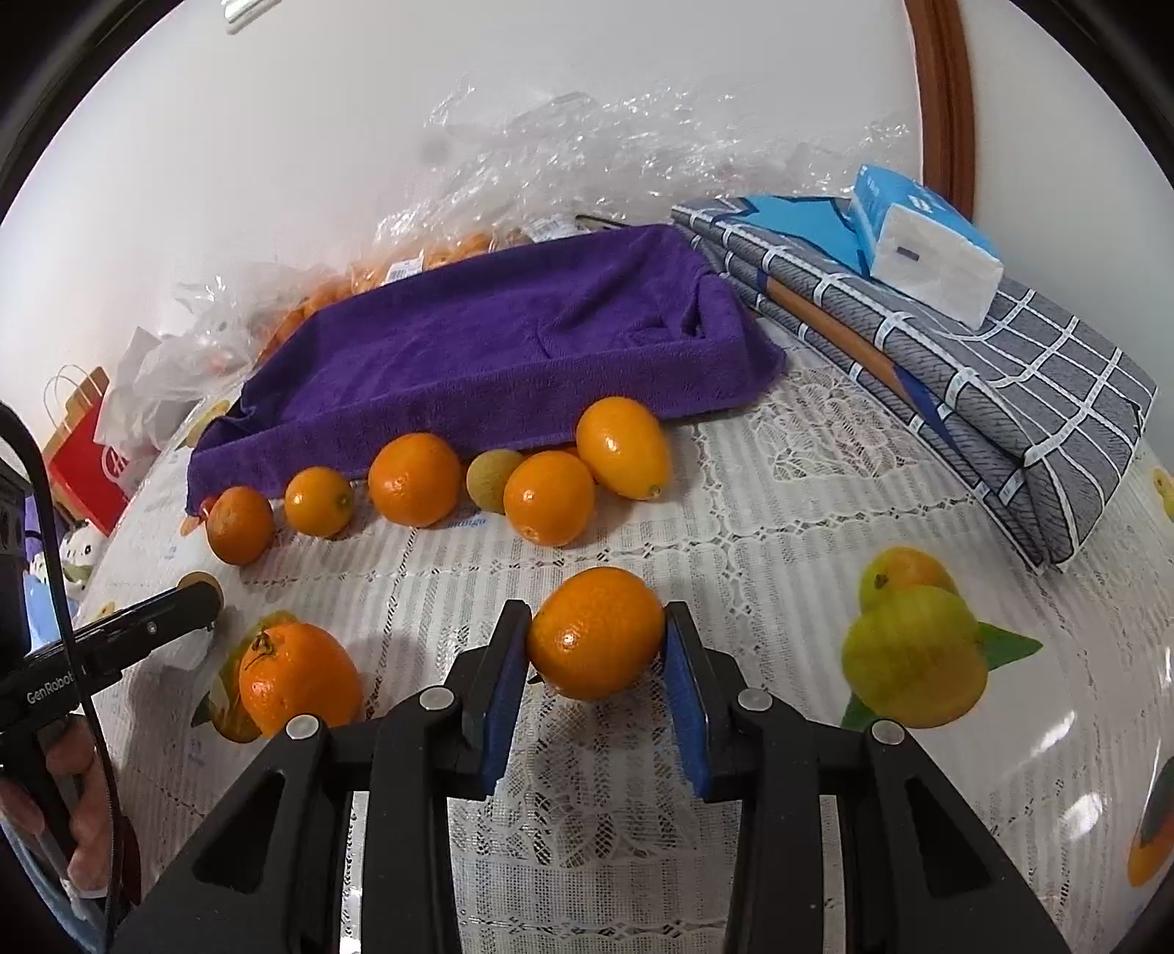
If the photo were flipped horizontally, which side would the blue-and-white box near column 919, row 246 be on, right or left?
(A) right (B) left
B
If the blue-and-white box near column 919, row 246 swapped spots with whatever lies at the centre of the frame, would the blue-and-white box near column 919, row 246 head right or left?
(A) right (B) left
B
